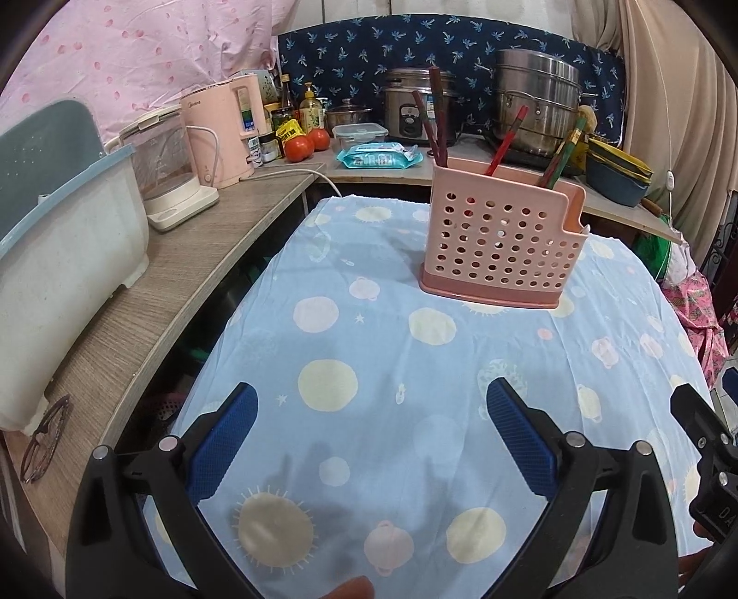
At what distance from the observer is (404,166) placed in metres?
0.613

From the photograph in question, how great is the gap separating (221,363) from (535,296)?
1.180 ft

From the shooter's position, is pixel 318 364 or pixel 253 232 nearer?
pixel 318 364

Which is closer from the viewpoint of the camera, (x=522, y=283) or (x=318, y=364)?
(x=318, y=364)

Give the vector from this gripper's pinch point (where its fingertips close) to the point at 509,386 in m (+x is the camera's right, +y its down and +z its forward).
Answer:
(0.055, 0.000, -0.032)

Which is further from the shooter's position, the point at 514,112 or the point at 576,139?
the point at 514,112

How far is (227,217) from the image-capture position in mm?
413

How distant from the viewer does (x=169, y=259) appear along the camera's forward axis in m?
0.332

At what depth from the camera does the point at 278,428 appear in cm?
21.0

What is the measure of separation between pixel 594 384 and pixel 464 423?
0.156 meters

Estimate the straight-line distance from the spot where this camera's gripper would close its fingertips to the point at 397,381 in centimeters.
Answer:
12.1

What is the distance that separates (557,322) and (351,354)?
0.796ft

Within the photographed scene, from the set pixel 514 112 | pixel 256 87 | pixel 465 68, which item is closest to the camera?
pixel 256 87

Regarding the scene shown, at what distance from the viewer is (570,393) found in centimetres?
21.6

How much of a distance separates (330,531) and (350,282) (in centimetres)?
26.2

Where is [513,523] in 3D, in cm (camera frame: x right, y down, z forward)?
(10.8, 16.9, 14.2)

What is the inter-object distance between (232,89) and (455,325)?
0.620 metres

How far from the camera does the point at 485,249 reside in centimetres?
27.3

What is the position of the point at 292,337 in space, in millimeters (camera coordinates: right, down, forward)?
(-78, 40, 279)

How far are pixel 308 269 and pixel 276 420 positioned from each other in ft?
0.653

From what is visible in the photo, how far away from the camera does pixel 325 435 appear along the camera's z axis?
0.207m

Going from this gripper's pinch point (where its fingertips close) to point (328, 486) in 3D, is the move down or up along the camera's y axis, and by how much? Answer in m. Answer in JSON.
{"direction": "down", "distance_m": 0.105}

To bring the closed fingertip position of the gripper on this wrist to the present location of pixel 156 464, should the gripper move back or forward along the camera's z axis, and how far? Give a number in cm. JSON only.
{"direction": "back", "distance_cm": 8.0}

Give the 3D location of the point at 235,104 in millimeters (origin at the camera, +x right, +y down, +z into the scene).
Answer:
(-289, -418, 451)

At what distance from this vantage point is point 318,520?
6.13 inches

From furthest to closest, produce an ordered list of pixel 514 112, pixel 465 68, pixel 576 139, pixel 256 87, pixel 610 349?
pixel 465 68
pixel 514 112
pixel 256 87
pixel 610 349
pixel 576 139

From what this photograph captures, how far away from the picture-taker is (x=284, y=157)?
767 millimetres
